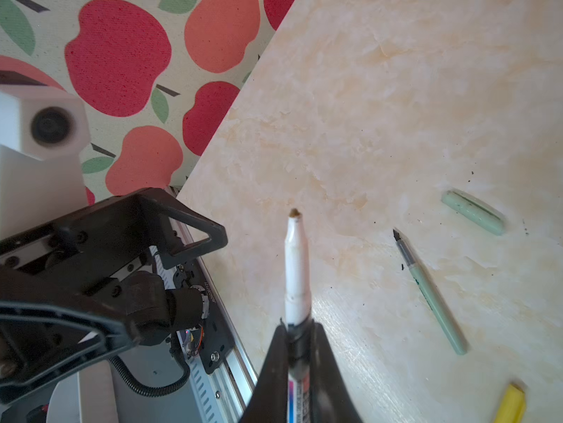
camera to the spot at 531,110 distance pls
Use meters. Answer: Around 0.212 m
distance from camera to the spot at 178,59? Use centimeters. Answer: Around 47.4 cm
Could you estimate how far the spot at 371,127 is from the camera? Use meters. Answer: Around 0.314 m
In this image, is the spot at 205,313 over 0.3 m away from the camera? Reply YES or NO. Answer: YES
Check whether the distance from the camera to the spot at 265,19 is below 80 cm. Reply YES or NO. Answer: YES
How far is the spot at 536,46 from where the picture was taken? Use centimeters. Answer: Around 21.8 cm
